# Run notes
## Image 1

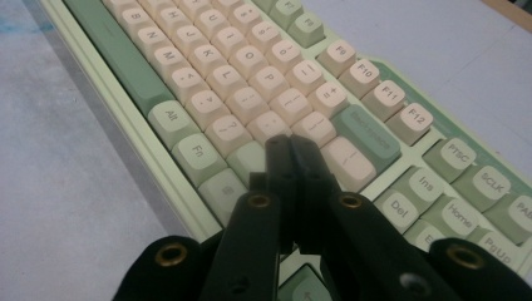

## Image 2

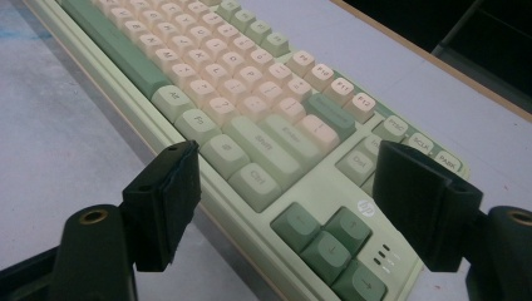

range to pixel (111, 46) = 17.5 centimetres
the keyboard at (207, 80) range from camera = 18.0 centimetres
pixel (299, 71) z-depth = 20.6 centimetres
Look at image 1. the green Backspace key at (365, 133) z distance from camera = 13.8 centimetres
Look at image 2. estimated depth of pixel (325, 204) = 14.4 centimetres
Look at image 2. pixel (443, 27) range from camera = 136.8 centimetres
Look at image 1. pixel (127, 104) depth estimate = 14.0 centimetres
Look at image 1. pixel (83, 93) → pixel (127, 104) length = 4.7 centimetres
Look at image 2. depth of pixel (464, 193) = 6.5 centimetres
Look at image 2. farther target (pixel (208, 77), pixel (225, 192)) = pixel (208, 77)
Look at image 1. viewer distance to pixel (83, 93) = 16.3 centimetres
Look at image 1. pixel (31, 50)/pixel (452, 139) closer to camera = pixel (452, 139)
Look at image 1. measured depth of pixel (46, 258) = 12.0 centimetres
